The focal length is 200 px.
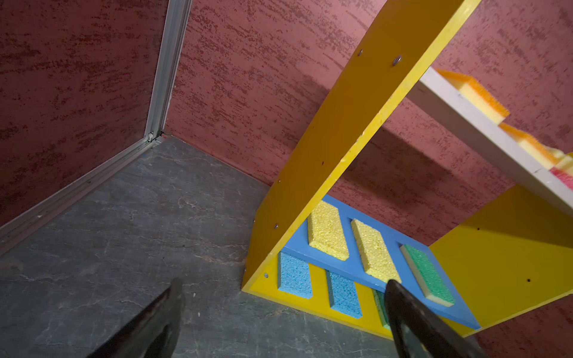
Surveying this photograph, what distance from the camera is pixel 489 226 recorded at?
488 millimetres

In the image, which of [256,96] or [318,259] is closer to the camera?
[318,259]

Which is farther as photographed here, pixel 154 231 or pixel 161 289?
pixel 154 231

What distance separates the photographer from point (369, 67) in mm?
264

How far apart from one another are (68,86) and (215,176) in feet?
1.04

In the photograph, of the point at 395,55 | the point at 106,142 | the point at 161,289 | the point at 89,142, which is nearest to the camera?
the point at 395,55

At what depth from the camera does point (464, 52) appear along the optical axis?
47.0 centimetres

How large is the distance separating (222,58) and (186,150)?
0.828 ft

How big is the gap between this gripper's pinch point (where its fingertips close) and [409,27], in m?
0.27

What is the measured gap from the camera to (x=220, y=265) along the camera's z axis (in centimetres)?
39.1

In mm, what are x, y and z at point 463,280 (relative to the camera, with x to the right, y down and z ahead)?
(440, 236, 495)

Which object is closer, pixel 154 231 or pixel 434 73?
pixel 434 73

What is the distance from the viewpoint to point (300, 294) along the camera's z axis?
1.352 ft

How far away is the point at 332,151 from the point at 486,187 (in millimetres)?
707

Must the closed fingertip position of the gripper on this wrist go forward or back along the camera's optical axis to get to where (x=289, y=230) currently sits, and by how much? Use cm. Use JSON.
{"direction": "forward", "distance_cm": 19.7}

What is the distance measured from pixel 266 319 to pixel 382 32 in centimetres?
46.5

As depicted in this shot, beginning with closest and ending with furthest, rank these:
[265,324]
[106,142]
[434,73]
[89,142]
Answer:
[434,73] < [265,324] < [89,142] < [106,142]

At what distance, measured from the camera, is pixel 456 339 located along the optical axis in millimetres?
62

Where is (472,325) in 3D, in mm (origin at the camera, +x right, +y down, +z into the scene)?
(401, 294, 427)

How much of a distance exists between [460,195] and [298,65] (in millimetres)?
658

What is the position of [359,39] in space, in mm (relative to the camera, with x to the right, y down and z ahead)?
(175, -302, 470)

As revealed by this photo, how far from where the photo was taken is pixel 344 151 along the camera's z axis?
0.23m

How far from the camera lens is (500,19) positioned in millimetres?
435

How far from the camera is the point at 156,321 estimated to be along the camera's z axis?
0.07m

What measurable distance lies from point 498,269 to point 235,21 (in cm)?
79.4

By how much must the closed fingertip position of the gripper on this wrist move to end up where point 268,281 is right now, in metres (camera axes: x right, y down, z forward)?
(-0.031, 0.144, 0.311)

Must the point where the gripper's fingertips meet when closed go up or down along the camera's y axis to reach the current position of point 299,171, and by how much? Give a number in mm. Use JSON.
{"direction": "up", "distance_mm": 60}
